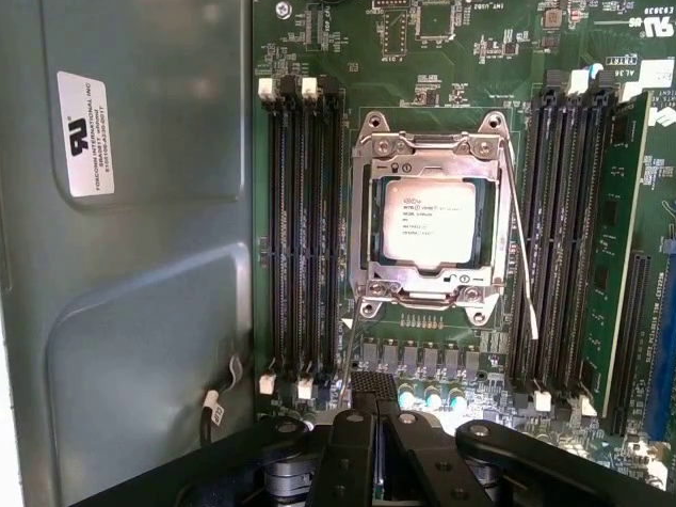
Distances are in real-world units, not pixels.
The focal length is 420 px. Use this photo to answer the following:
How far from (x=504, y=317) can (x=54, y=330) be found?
0.612 feet

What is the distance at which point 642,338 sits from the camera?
20.0 cm

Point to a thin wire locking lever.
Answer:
(522, 247)

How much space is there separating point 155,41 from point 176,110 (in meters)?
0.023

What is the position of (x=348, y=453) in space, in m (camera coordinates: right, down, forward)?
(0.002, 0.045, 0.094)

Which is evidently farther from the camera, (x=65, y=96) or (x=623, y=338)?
(x=623, y=338)

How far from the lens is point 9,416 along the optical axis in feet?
0.264

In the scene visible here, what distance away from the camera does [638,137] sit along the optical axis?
162 mm

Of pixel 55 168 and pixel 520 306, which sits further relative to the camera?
pixel 520 306

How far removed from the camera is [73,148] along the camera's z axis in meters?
0.105

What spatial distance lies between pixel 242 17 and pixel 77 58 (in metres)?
0.118

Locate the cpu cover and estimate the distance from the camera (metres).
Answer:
[429, 160], 0.197 metres

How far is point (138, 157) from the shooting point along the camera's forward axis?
130mm

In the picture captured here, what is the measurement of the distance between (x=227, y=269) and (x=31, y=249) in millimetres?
115

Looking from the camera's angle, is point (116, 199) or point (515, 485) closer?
point (515, 485)

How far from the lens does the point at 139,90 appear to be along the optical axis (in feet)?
0.423

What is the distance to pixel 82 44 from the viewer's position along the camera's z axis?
106mm

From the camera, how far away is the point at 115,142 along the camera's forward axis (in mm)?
120

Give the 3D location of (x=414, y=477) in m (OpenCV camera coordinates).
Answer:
(0.016, 0.047, 0.088)
